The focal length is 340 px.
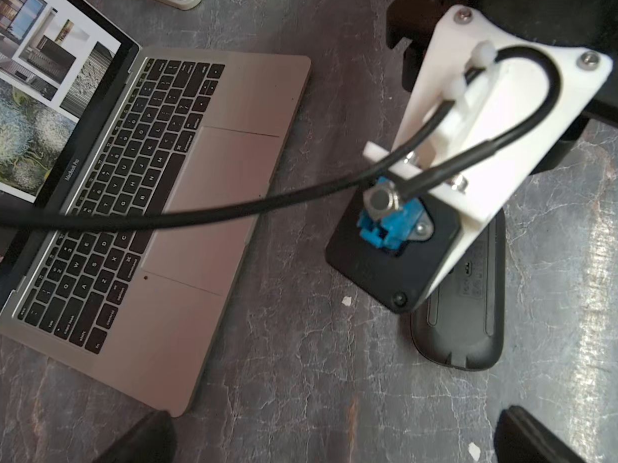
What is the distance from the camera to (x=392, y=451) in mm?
207

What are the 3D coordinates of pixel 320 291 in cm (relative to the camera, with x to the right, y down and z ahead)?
(0.9, 4.3, 25.5)

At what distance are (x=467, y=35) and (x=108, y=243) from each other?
1.059 feet

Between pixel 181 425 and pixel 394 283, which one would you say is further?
pixel 181 425

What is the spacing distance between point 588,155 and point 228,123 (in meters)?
0.296

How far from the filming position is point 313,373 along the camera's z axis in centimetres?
23.7

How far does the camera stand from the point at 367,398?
221mm

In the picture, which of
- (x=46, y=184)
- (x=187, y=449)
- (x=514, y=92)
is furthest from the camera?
(x=46, y=184)

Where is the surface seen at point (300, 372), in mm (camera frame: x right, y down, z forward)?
(-5, 94, 240)

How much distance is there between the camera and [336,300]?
249 mm

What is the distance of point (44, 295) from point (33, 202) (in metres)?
0.085

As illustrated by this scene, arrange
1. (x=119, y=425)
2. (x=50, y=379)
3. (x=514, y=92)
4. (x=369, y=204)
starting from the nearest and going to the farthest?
1. (x=369, y=204)
2. (x=514, y=92)
3. (x=119, y=425)
4. (x=50, y=379)

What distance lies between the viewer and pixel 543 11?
0.301 ft

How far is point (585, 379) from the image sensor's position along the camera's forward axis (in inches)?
7.36

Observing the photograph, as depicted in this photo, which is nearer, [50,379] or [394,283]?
[394,283]

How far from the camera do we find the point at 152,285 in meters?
0.292

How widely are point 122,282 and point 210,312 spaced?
0.298 feet

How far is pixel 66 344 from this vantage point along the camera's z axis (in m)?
0.298

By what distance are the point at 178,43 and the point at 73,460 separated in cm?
38.9

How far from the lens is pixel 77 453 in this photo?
0.272m

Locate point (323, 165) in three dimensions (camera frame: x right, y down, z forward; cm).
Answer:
(1.3, -5.3, 29.0)

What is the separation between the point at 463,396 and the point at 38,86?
1.447ft

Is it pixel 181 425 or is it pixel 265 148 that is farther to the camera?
pixel 265 148
